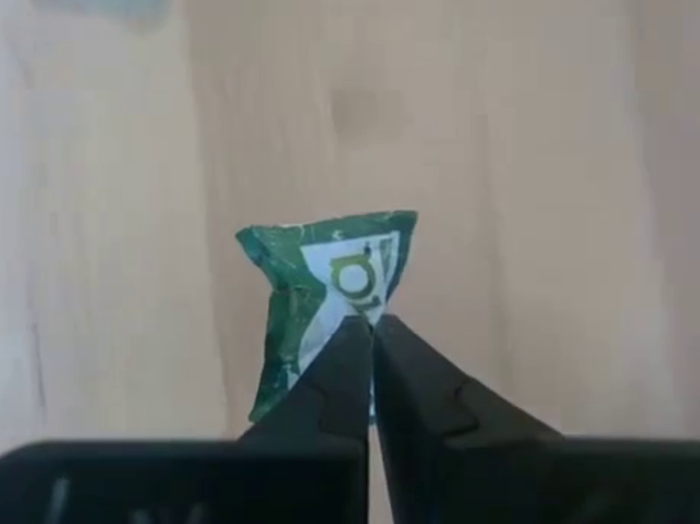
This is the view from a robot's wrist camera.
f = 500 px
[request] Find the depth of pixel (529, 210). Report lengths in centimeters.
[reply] 15.7 cm
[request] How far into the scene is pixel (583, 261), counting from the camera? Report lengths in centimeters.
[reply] 15.6 cm
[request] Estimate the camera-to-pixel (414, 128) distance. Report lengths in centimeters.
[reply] 16.1 cm
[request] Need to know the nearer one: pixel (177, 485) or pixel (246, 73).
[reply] Pixel (177, 485)
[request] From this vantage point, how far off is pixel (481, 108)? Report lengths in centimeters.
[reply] 15.9 cm
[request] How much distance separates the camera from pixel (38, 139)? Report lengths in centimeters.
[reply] 16.8 cm
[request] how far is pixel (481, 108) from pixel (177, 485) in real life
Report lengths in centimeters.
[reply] 15.1 cm
